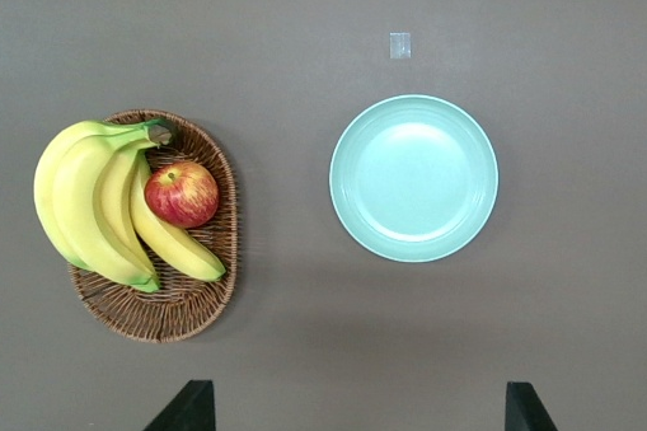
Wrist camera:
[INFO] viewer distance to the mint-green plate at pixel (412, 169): 59.8 centimetres
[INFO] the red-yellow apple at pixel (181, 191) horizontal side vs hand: Left
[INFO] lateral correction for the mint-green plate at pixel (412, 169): Right: 3.3 centimetres
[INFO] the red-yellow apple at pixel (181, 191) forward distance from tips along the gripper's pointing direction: 38.2 centimetres
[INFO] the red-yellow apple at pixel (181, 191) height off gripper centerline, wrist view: Up: 4.5 centimetres
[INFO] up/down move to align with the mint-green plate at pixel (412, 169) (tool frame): Up: 6.8 centimetres
